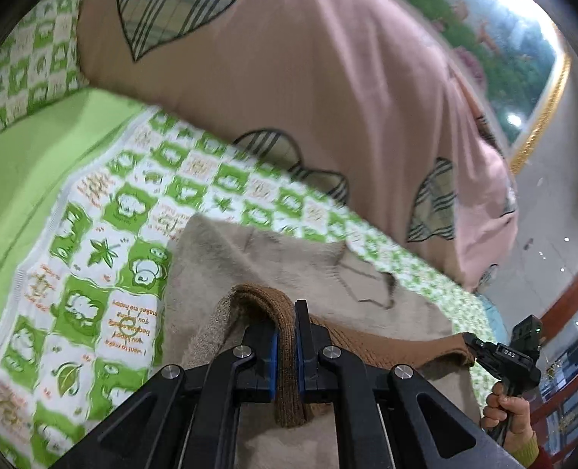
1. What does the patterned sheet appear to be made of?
Woven fabric
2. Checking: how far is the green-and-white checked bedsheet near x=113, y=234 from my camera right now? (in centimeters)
14.6 centimetres
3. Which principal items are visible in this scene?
The scene shows a patterned sheet, a piece of cloth with contrasting edging, a bulky piece of bedding, and black gripper parts, one of them near a hand.
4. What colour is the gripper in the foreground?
The gripper in the foreground is black.
